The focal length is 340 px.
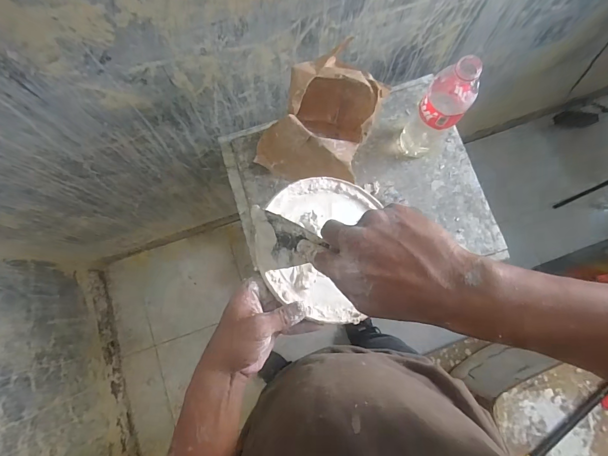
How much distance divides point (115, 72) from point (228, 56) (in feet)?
0.58

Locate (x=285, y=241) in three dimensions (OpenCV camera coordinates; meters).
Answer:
(-0.019, 0.014, 0.346)

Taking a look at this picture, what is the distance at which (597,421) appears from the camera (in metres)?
0.77

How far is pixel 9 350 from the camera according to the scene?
0.88 meters

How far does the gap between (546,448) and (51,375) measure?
4.297 feet

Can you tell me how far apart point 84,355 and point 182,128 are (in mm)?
934

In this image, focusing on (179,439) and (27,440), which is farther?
(27,440)

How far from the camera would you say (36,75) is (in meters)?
0.48

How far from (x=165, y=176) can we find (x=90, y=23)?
485 millimetres

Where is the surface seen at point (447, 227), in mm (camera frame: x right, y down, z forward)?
(262, 0, 613)

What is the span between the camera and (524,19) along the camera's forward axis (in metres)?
0.77

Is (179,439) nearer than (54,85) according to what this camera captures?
Yes

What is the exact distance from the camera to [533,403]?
78.6 cm

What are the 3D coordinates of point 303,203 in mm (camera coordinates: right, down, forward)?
(-1, -30, 417)

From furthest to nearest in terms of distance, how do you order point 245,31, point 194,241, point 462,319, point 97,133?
point 194,241, point 97,133, point 245,31, point 462,319

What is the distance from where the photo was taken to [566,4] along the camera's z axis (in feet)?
2.53

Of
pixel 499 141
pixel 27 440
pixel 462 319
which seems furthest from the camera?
pixel 499 141

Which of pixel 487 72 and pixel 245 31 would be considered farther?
pixel 487 72

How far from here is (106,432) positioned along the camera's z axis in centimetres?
115.1

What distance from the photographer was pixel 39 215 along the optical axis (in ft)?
2.83

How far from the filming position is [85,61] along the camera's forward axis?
48.0 cm

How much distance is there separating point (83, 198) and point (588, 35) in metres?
1.42

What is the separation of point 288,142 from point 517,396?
78.7 cm
